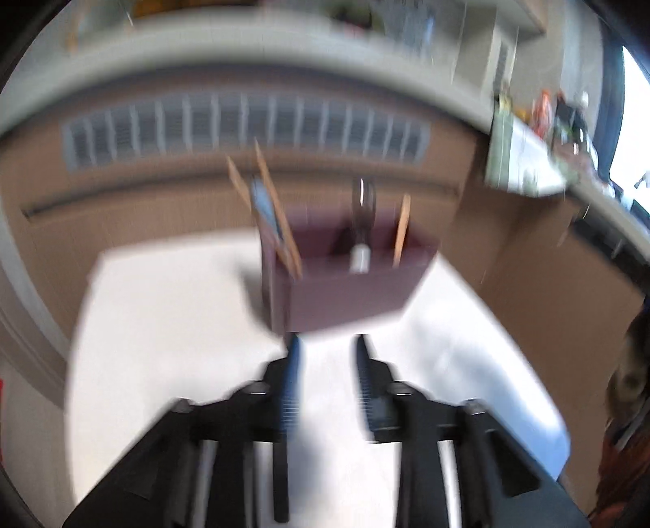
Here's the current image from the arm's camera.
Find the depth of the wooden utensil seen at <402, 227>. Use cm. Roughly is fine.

30

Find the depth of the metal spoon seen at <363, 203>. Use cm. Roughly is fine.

26

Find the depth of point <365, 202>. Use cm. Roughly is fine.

26

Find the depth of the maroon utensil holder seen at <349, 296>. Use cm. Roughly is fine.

23

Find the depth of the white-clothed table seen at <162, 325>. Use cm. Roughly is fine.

24

